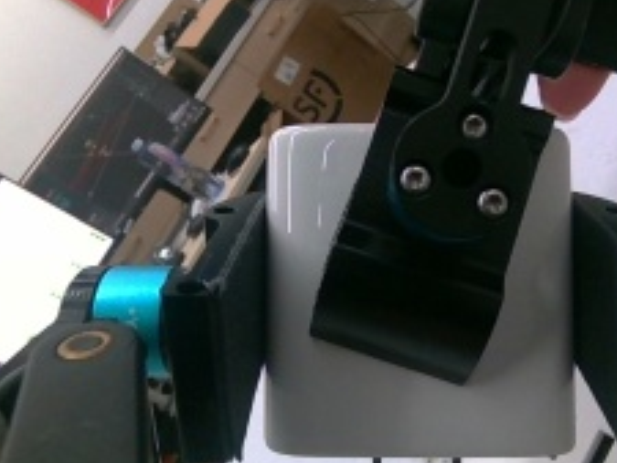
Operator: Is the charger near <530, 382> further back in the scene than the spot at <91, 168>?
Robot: No.
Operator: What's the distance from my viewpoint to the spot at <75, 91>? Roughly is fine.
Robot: About 261cm.
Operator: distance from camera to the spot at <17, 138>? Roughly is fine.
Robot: About 251cm.
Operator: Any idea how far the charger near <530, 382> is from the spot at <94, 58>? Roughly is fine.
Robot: About 285cm.
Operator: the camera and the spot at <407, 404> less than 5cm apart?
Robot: No.
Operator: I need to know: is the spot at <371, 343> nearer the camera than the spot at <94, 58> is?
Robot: Yes.
